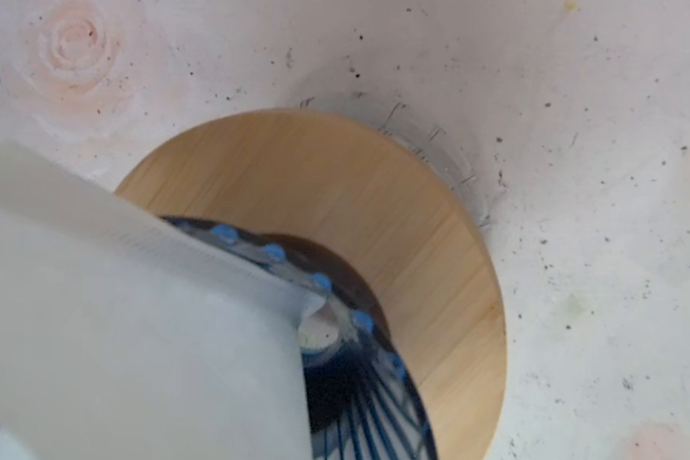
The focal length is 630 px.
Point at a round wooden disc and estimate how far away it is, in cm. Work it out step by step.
Pixel: (298, 173)
Endpoints: (211, 122), (503, 396)
Size in the image = √((503 − 211)² + (396 − 122)²) = 400 px
Physical size ≈ 10.0 cm
Distance = focal length × physical size ÷ size in the image = 630 × 10.0 ÷ 400 = 15.8 cm
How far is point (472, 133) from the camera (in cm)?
25.9
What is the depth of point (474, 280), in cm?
15.8
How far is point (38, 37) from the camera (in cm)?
28.3
